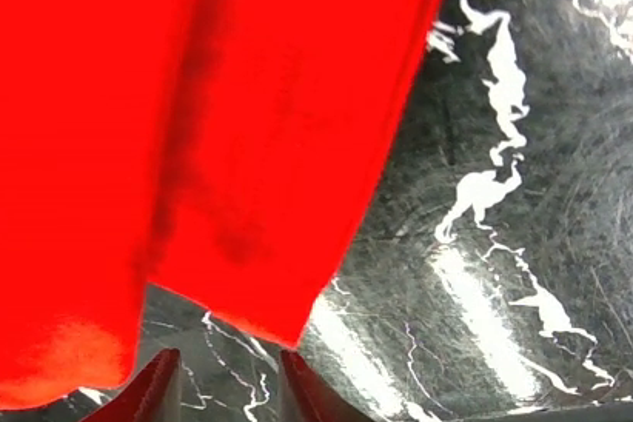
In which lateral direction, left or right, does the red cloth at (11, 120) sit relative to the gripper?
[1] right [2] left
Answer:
[2]
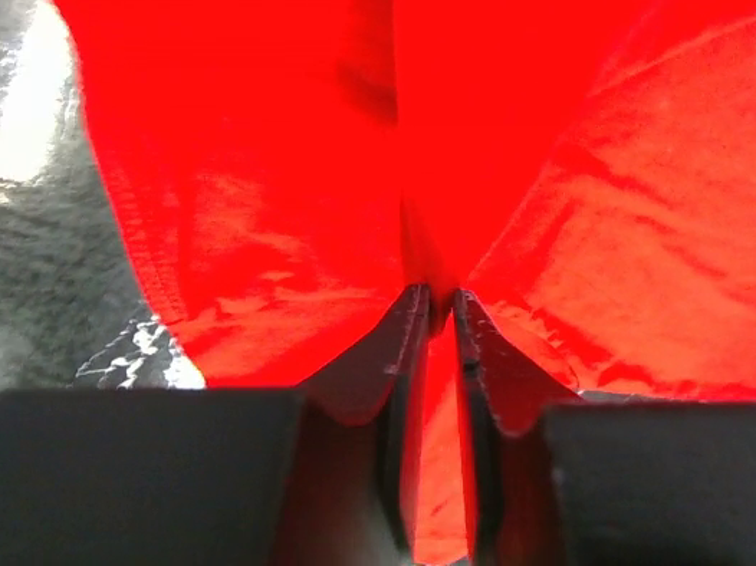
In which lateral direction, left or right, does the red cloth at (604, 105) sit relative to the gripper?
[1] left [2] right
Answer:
[2]
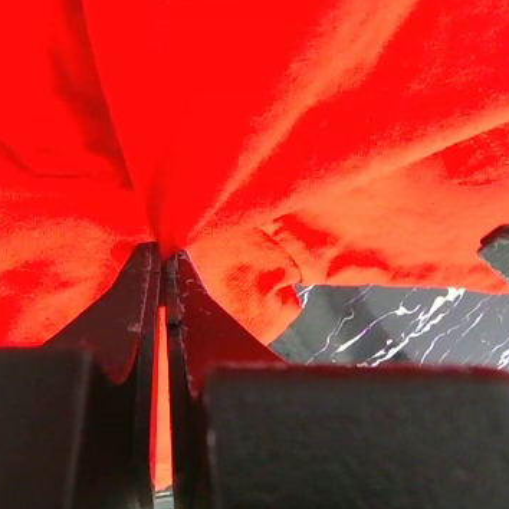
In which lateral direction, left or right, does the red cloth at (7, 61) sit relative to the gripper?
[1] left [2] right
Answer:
[1]
